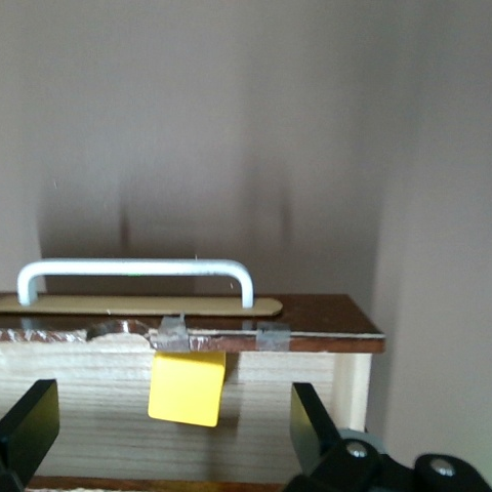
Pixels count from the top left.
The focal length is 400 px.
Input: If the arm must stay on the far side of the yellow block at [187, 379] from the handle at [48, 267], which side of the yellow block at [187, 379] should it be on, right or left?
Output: Right.
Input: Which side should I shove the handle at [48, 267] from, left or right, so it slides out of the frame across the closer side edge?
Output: Right.
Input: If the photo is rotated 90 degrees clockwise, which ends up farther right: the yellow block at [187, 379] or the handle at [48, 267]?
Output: The handle.
